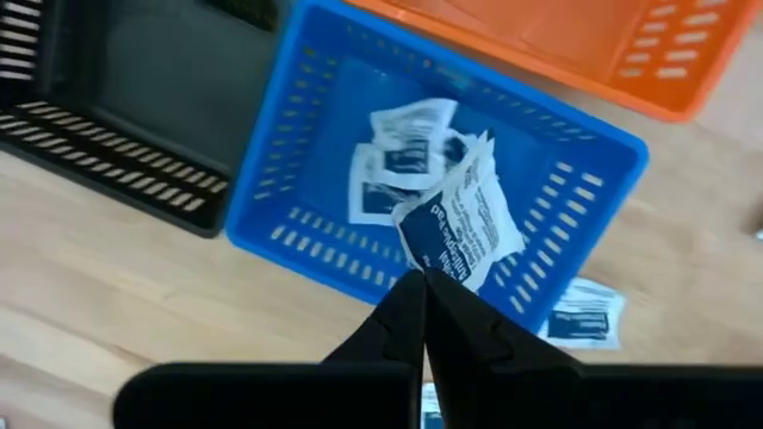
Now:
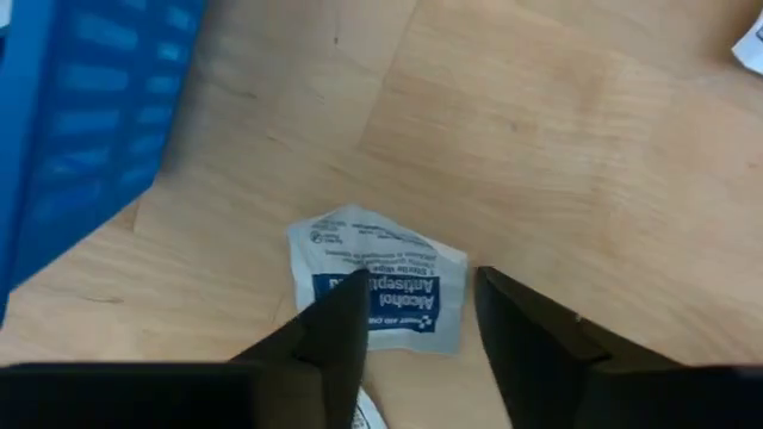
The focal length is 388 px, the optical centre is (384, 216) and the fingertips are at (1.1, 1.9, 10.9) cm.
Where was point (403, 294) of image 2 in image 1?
[592, 322]
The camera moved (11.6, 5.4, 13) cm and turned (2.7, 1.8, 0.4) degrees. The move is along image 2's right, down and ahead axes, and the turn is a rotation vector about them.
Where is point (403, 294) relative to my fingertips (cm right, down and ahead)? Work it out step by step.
Match in image 1: (592, 322)
Lens distortion: small
Corrected for the turn = (592, 322) rotated by (-2.7, -1.8, -0.4) degrees = (580, 339)
Disparity in x = 580 - 403 = 177 px
Pixels from centre = 580 - 384 = 196 px
Depth = (focal length * move right - pixels from centre * move ahead) / disparity = (388 * 11.6 - 196 * 13) / 177 = (4500.8 - 2548) / 177 = 1952.8 / 177 = 11.0 cm
Right of the camera = (x - centre x) * depth / focal length = (403 - 384) * 11.0 / 388 = 0.5 cm
Down from the camera = (y - centre y) * depth / focal length = (294 - 216) * 11.0 / 388 = 2.2 cm
From the fingertips = (right, down, depth) - fingertips = (0.5, 2.2, 11.0) - (1.1, 1.9, 10.9) = (-0.6, 0.3, 0.1) cm
Would the fingertips close on that exact spot? yes
